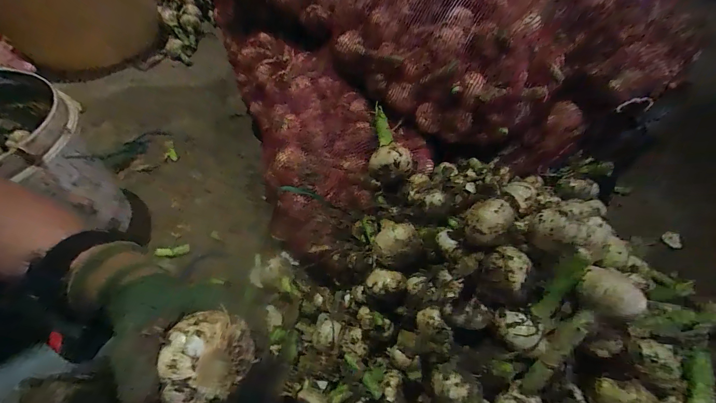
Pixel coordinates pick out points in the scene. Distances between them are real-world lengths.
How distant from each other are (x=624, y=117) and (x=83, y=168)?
1379 millimetres

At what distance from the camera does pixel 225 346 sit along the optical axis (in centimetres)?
20.7

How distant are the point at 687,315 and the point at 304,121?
58.8 centimetres

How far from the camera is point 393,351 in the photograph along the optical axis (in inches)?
18.32

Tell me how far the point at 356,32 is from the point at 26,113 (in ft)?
1.961

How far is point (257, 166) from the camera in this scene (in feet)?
2.413

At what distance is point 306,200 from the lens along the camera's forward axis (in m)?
0.521

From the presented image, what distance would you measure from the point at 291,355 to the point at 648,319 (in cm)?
45.5

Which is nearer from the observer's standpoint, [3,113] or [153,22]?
[3,113]

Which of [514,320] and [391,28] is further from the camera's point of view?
[391,28]

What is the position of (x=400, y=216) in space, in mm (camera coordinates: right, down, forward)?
(66, 24, 482)

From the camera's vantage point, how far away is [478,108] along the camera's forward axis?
20.01 inches

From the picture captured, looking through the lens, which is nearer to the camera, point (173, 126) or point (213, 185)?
point (213, 185)

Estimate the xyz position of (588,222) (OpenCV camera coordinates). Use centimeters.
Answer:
(20.2, 1.8, 27.2)

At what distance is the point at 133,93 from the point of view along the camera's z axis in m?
0.870

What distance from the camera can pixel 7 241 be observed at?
24.4cm

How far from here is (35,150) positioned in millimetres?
397

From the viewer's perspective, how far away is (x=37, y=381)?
1.215ft

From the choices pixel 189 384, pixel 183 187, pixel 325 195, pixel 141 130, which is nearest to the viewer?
pixel 189 384

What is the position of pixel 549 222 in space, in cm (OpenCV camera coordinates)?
(17.8, 1.9, 28.9)

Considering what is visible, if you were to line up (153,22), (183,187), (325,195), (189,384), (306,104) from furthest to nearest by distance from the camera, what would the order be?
1. (153,22)
2. (183,187)
3. (306,104)
4. (325,195)
5. (189,384)

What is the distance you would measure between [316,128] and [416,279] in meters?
0.320

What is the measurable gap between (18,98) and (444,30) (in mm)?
728
